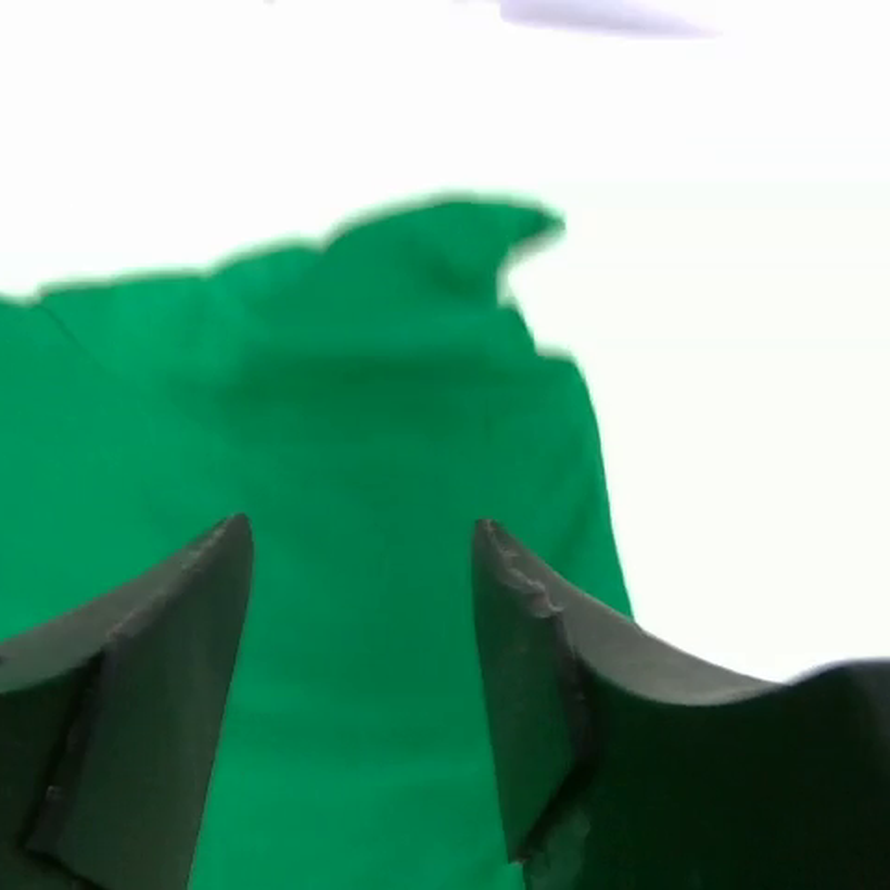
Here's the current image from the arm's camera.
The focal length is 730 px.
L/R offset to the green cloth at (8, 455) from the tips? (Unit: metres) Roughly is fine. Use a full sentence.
Lining my fingers up with the green cloth at (8, 455) takes a sideways move of 0.14 metres left.
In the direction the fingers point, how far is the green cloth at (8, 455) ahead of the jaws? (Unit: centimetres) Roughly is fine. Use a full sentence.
Ignoring sideways offset, the green cloth at (8, 455) is ahead of the fingertips along the approach axis by 9 centimetres.
